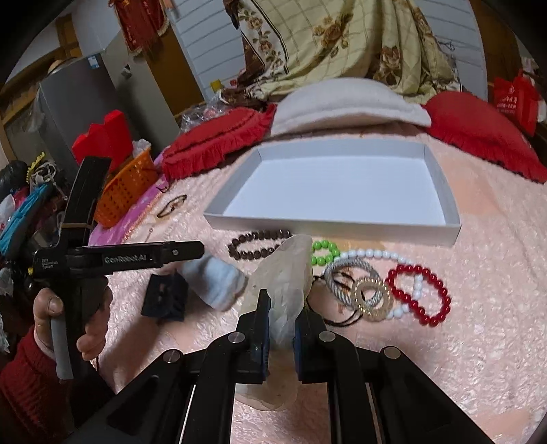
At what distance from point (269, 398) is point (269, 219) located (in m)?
0.192

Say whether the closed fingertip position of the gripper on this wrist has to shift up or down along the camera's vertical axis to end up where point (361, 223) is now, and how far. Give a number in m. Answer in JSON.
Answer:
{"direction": "up", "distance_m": 0.057}

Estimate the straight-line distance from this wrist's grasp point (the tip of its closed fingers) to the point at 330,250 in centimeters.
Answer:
11.3

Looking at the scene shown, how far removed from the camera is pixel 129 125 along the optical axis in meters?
1.046

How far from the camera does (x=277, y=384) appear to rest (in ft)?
0.310

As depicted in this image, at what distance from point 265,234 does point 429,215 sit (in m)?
0.212

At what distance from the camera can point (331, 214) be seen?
25.9 centimetres

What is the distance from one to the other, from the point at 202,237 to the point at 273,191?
133 mm

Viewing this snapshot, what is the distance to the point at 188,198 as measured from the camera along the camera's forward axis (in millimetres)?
422

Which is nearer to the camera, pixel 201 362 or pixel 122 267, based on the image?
pixel 201 362

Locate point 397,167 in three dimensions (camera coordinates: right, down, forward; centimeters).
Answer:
(20.0, -12.4, 28.8)

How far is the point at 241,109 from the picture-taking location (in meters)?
0.521

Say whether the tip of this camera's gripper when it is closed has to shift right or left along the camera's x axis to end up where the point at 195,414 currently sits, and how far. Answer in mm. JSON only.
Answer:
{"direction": "left", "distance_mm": 22}

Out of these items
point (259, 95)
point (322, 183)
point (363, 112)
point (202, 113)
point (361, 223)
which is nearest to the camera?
point (361, 223)

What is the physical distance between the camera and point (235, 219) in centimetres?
27.4

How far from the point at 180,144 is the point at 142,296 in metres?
0.425

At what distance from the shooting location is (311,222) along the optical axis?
0.226 meters

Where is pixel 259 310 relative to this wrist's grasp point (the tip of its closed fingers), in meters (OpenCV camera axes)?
(-0.008, -0.005, -0.034)

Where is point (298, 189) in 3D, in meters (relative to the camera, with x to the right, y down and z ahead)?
(0.036, -0.083, 0.315)

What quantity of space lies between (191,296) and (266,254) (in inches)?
4.25

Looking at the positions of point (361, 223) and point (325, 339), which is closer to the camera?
point (325, 339)

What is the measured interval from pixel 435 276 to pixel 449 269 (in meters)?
0.029

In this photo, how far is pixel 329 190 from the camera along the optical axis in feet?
0.961

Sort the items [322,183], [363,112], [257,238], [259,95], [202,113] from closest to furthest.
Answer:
[257,238]
[322,183]
[363,112]
[259,95]
[202,113]

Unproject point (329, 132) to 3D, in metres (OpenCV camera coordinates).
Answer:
(0.130, -0.268, 0.447)

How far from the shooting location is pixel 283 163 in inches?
15.47

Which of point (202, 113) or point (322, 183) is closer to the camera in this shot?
point (322, 183)
